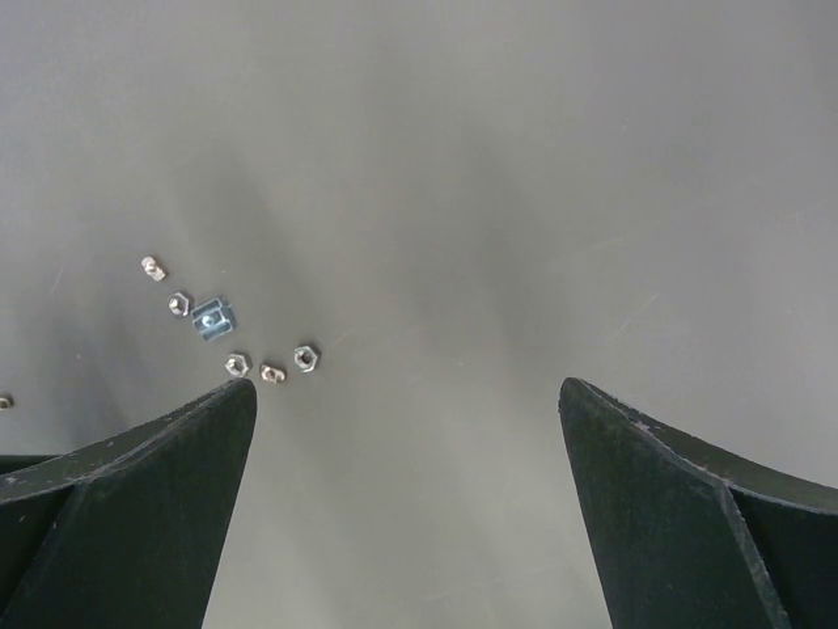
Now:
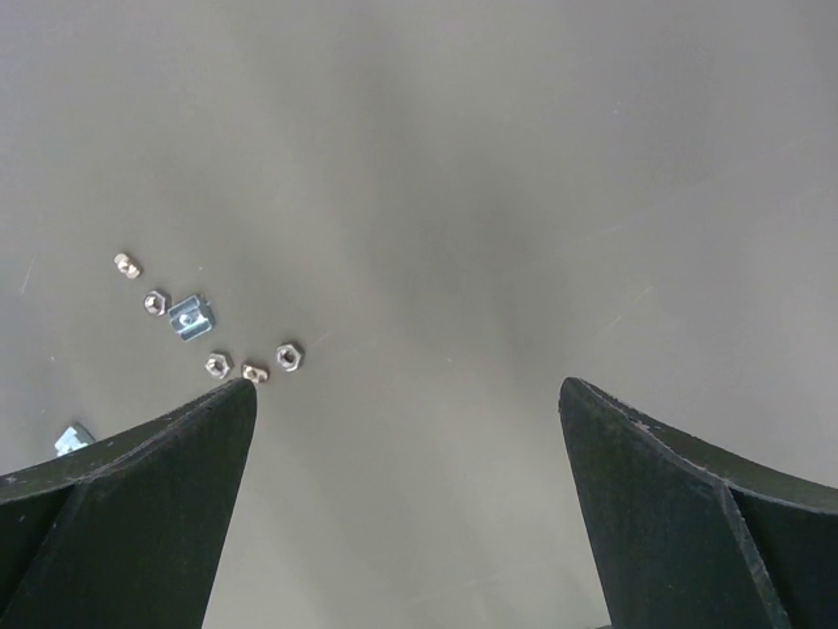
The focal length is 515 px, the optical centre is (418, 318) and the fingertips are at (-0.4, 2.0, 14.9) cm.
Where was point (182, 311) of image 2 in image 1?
[205, 313]
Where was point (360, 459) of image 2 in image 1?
[372, 458]
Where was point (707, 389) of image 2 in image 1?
[712, 395]
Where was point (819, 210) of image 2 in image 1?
[817, 223]
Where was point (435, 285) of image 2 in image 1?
[445, 291]
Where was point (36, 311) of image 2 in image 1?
[65, 310]
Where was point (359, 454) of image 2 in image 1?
[371, 453]
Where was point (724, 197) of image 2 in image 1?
[726, 210]
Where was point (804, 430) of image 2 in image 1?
[808, 433]
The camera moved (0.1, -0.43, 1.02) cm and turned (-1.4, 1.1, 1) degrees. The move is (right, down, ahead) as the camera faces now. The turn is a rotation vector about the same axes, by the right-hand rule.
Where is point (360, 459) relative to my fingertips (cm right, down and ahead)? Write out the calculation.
Same point in image 1: (372, 458)
Lens distortion: small
With the camera's turn undone = (372, 458) rotated by (1.4, -1.1, -1) degrees = (365, 446)
Parallax in y = 446 - 459 = -13 px
Pixels from centre = 446 - 318 = 128 px
Depth = (focal length * move down - pixels from centre * move ahead) / parallax = (515 * (-0.43) - 128 * 1.02) / (-13) = (-221.45 - 130.56) / (-13) = -352.01 / (-13) = 27.1 cm
Right of the camera = (x - centre x) * depth / focal length = (360 - 418) * 27.1 / 515 = -3.1 cm
Down from the camera = (y - centre y) * depth / focal length = (459 - 318) * 27.1 / 515 = 7.4 cm
From the fingertips = (right, down, depth) - fingertips = (-3.1, 7.4, 27.1) - (-0.4, 2.0, 14.9) = (-2.7, 5.4, 12.2) cm
Between the fingers? no
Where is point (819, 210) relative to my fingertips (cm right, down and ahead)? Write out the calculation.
Same point in image 1: (817, 223)
Lens distortion: small
With the camera's turn undone = (817, 223) rotated by (1.4, -1.1, -1) degrees = (802, 205)
Parallax in x = 802 - 819 = -17 px
Pixels from centre = 802 - 418 = 384 px
Depth = (focal length * move right - pixels from centre * move ahead) / parallax = (515 * 0.1 - 384 * 1.02) / (-17) = (51.5 - 391.68) / (-17) = -340.18 / (-17) = 20.0 cm
Right of the camera ≈ 15.8 cm
Down from the camera ≈ -4.3 cm
From the fingertips = (right, down, depth) - fingertips = (15.8, -4.3, 20.0) - (-0.4, 2.0, 14.9) = (16.2, -6.3, 5.1) cm
Between the fingers? no
